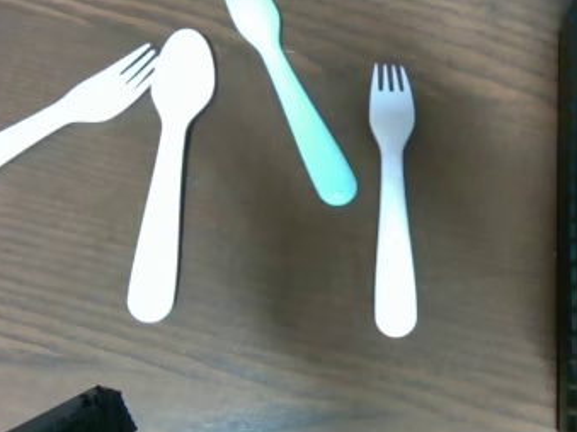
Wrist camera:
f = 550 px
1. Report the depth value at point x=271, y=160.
Roughly 0.313 m.
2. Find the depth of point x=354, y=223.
Roughly 0.301 m.
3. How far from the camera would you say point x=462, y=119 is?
Roughly 0.316 m.
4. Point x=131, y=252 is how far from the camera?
Roughly 0.302 m.
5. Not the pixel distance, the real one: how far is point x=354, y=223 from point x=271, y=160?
Roughly 0.058 m.
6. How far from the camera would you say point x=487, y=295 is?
Roughly 0.288 m.
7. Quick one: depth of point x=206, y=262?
Roughly 0.299 m.
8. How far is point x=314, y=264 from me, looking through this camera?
Roughly 0.296 m.
